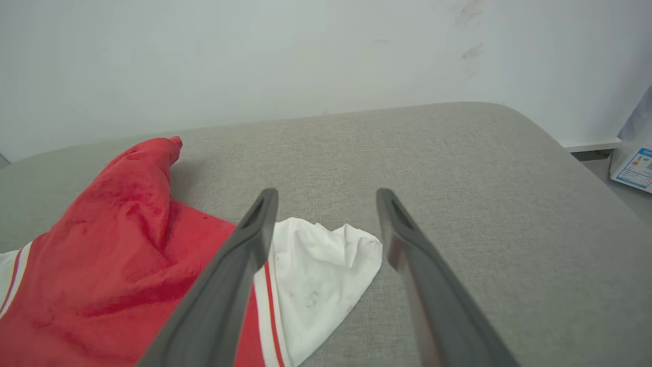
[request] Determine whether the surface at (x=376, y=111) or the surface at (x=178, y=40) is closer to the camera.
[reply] the surface at (x=376, y=111)
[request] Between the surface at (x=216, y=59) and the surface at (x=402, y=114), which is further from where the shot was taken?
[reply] the surface at (x=216, y=59)
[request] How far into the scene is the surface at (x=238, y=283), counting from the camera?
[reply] 6.7 cm
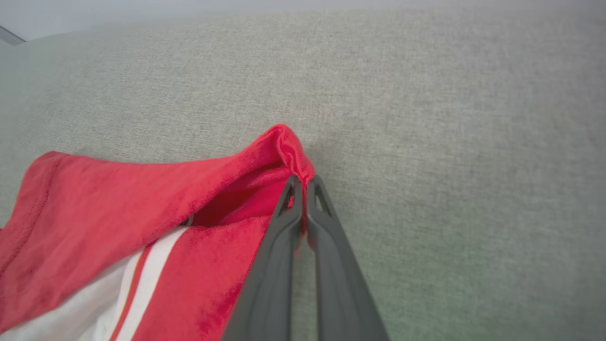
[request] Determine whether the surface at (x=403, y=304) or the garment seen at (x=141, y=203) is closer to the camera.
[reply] the surface at (x=403, y=304)
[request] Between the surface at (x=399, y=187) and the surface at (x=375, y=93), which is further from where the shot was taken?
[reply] the surface at (x=375, y=93)
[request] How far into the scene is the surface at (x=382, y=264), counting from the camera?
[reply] 11.1 cm
